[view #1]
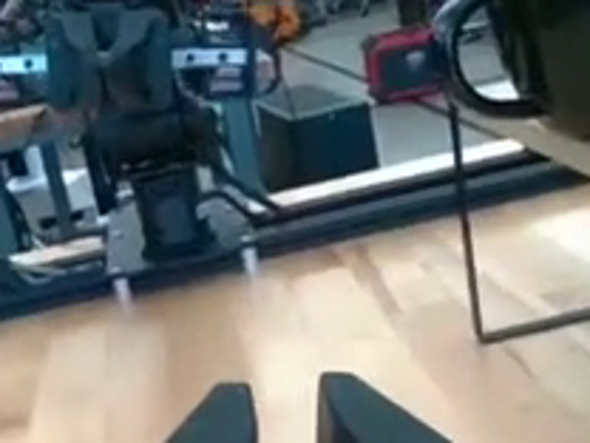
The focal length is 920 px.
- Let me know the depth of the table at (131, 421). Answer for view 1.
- approximately 52.2 centimetres
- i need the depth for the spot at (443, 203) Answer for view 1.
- approximately 79.3 centimetres
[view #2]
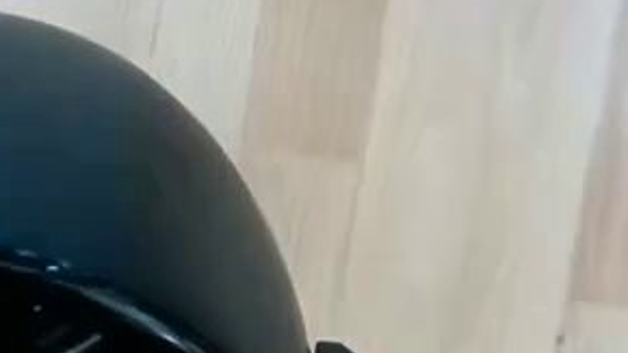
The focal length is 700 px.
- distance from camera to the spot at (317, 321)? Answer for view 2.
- approximately 27.0 centimetres
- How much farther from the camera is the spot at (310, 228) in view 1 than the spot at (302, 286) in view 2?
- 50.1 centimetres
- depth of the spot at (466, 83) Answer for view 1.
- approximately 47.4 centimetres
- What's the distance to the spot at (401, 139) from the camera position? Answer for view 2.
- approximately 28.0 centimetres
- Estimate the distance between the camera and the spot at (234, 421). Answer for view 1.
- approximately 9.3 centimetres
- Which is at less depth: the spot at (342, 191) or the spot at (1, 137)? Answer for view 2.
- the spot at (1, 137)
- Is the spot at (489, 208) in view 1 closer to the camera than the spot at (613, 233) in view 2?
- no
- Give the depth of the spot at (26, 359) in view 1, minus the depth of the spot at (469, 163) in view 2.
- 34.7 centimetres
